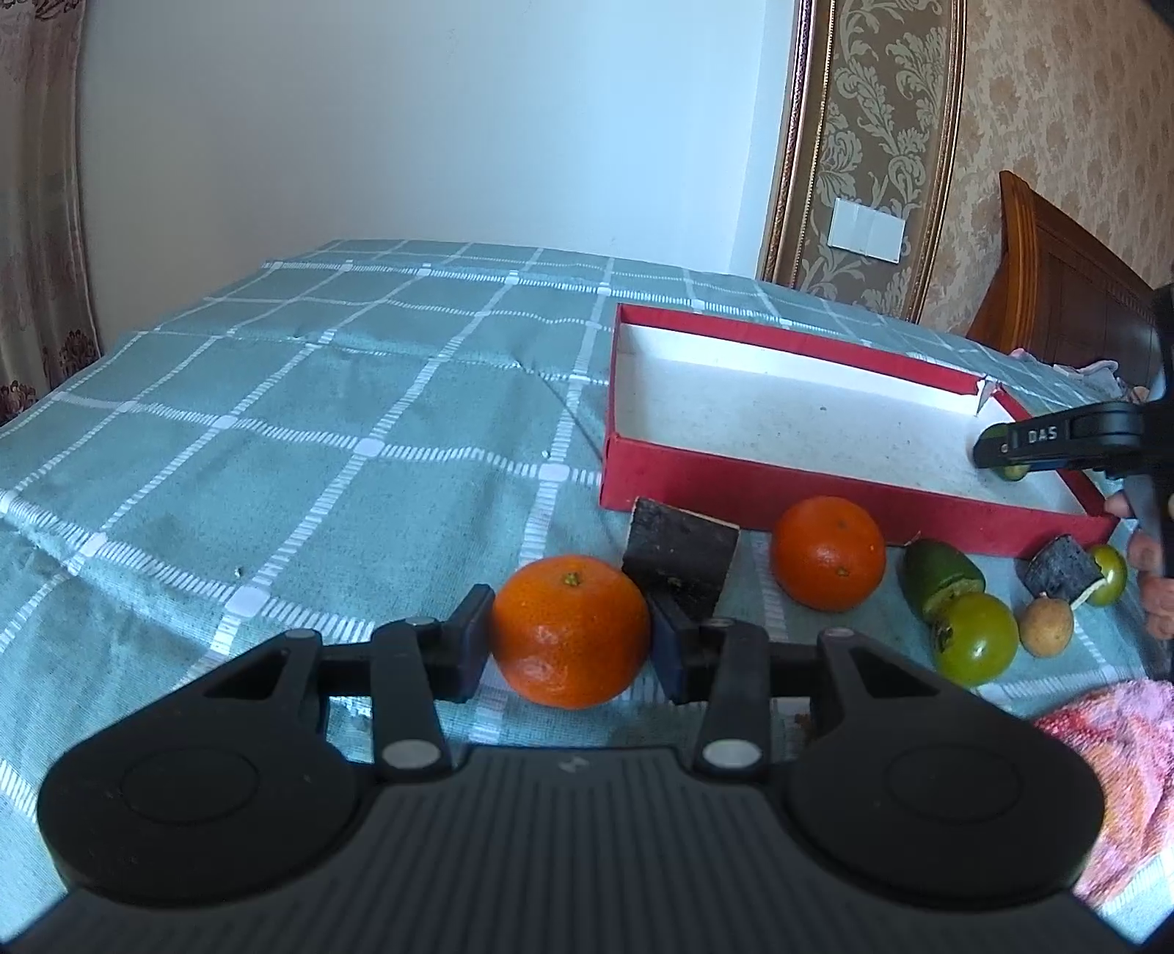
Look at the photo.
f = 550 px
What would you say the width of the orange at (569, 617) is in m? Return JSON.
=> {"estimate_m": 0.038}
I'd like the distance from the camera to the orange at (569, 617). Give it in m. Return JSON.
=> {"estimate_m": 0.122}
